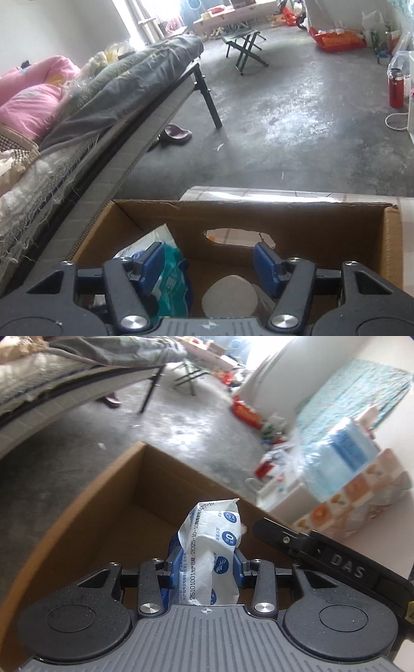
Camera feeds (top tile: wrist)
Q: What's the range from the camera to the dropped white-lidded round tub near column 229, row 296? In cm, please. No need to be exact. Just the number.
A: 19
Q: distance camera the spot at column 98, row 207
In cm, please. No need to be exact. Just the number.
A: 72
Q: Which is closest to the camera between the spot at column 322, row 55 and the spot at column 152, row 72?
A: spot at column 152, row 72
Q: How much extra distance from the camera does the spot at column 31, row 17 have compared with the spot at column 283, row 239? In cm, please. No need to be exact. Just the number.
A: 172
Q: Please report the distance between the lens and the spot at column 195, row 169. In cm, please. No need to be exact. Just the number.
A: 116
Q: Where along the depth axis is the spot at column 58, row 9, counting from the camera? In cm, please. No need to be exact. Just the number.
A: 219
